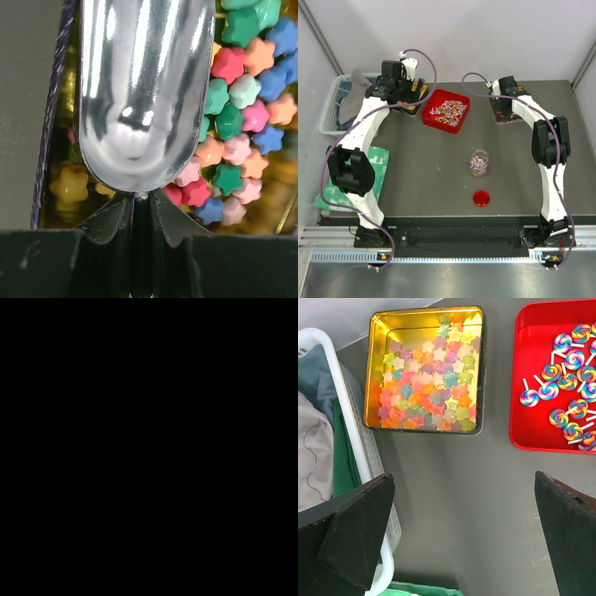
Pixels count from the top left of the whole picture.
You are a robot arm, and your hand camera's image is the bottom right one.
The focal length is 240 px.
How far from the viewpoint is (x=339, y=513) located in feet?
0.293

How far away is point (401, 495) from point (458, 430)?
0.465ft

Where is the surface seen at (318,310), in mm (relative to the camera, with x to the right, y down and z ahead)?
(-182, -193, 351)

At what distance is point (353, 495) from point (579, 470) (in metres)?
0.312

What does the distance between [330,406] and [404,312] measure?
0.573 feet

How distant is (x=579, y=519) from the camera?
8.7 cm

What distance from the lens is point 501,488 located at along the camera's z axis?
13.92 inches

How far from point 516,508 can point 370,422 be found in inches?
9.91

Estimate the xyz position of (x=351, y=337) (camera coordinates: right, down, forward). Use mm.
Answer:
(-162, -186, 420)

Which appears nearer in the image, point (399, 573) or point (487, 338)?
point (487, 338)

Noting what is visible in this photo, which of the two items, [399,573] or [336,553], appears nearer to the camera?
[336,553]

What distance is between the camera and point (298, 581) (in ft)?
0.231

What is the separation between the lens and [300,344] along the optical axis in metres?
0.328

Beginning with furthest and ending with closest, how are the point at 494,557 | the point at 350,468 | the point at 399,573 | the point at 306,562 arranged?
1. the point at 399,573
2. the point at 494,557
3. the point at 350,468
4. the point at 306,562

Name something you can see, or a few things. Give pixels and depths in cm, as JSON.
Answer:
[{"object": "gold tin", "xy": [393, 332], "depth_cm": 39.3}, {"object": "red tray", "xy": [532, 316], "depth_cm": 31.8}]

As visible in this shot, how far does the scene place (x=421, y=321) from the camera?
1.215ft

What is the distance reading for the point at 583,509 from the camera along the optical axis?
3.34 inches

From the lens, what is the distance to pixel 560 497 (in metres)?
0.104
